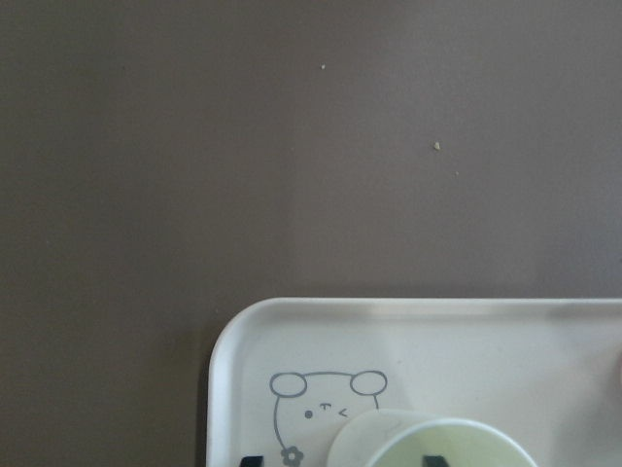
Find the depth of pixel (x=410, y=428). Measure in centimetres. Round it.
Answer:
Approximately 22 centimetres.
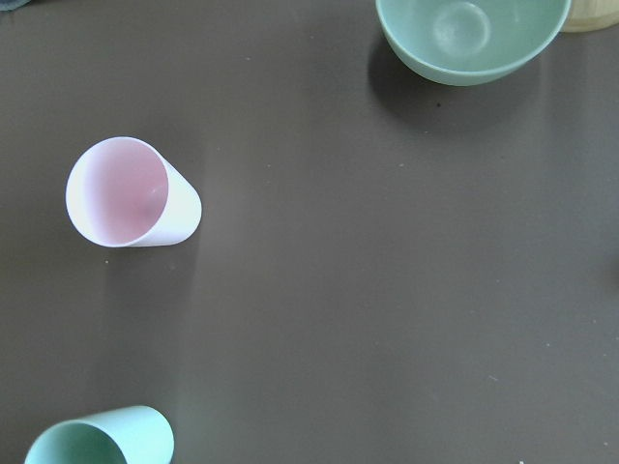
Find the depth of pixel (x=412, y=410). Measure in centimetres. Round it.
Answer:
Approximately 33 centimetres.
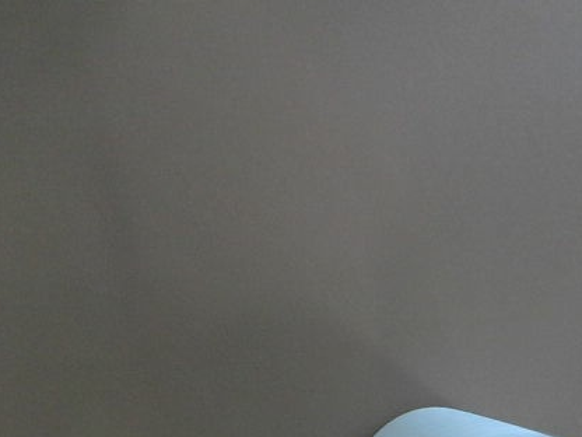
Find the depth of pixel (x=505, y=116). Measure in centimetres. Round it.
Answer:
Approximately 23 centimetres.
